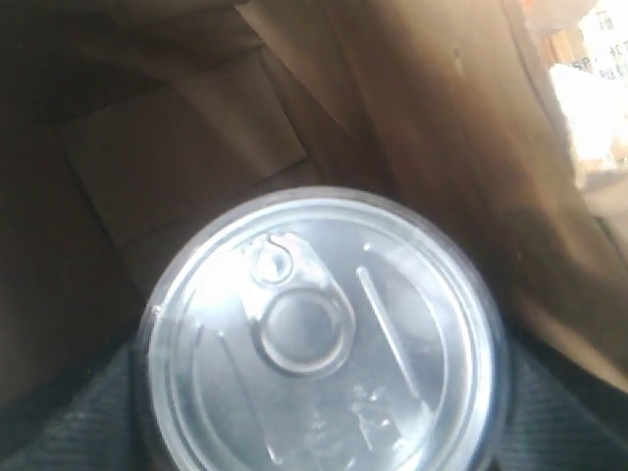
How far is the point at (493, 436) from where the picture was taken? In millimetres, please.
Depth: 94 millimetres.
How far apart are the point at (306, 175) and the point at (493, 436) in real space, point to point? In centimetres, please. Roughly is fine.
About 25 centimetres.
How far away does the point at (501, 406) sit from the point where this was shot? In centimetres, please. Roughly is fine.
Somewhere near 10 centimetres.
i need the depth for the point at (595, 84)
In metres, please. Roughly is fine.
Maybe 0.28 metres.
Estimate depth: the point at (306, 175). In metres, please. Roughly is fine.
0.33 metres from the camera.
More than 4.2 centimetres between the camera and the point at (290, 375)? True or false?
true
